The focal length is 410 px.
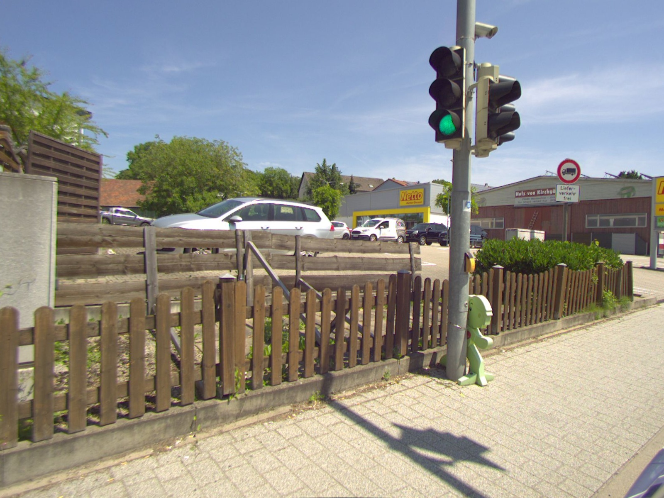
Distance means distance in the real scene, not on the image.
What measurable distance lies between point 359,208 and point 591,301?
51.4m

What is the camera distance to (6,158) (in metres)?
5.20

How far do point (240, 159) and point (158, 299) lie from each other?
71.7 m

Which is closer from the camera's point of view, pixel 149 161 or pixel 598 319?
pixel 598 319

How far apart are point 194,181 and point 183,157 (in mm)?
3997

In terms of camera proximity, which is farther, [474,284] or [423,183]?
[423,183]

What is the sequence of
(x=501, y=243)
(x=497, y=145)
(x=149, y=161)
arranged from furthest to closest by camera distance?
(x=149, y=161), (x=501, y=243), (x=497, y=145)

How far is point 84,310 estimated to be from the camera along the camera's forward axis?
4.17 m

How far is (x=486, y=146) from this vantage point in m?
3.84

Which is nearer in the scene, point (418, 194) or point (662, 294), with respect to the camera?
point (662, 294)

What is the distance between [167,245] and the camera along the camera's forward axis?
4.66 meters

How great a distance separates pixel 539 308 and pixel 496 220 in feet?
151

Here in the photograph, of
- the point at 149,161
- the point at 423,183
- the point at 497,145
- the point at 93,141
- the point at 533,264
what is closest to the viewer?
the point at 497,145

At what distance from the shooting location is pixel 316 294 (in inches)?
249

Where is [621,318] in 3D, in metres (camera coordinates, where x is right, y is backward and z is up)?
(5.25, -7.31, -1.22)

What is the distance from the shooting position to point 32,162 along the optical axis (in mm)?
6042

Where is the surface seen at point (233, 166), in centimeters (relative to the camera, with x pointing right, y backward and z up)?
(-1646, -6933, 1326)

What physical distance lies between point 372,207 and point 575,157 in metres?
46.1

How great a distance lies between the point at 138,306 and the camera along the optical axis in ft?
14.5

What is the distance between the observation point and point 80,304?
4196 millimetres

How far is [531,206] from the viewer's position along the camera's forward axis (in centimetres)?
4497

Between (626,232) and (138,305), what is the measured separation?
44.3 meters

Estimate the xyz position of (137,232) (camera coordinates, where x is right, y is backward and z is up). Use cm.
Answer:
(-209, -449, 17)
